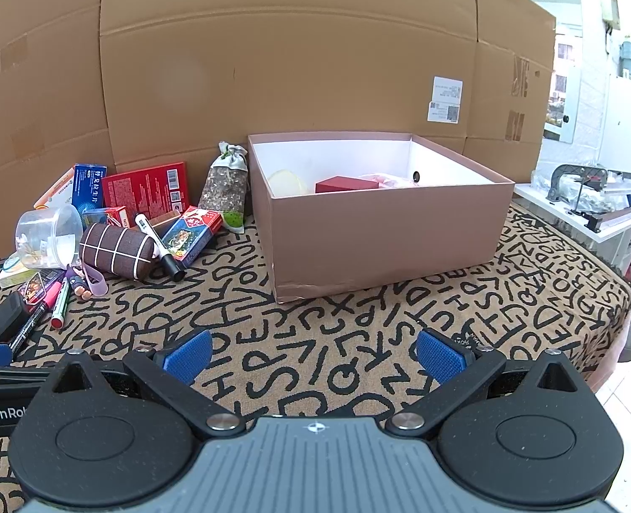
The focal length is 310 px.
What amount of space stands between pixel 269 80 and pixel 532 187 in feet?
2.365

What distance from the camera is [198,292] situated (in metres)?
0.341

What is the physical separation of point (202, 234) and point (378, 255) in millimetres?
229

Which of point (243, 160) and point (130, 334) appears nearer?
point (130, 334)

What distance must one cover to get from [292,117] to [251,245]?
219 mm

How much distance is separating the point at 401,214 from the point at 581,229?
21.19 inches

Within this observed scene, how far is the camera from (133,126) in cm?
40.2

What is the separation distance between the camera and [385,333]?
0.290 metres

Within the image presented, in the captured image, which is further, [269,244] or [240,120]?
[240,120]

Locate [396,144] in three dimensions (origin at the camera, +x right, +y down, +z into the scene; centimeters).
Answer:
(14.9, -20.5, 54.2)

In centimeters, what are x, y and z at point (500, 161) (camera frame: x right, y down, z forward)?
(45.4, -23.3, 65.1)

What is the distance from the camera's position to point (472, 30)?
1.463 feet

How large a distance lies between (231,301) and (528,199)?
0.737 meters

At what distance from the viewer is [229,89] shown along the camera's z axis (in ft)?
1.371

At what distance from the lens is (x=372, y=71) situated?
0.459 m

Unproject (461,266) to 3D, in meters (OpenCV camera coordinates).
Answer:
(0.189, 0.013, 0.377)

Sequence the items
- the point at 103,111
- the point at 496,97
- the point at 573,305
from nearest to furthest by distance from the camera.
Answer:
1. the point at 573,305
2. the point at 103,111
3. the point at 496,97

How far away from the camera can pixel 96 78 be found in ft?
1.106

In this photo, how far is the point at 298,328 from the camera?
0.971 ft

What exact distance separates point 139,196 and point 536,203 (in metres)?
0.845

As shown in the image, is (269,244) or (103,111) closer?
(269,244)

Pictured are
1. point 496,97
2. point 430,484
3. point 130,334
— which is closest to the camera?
point 430,484

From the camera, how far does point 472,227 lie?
0.345 metres
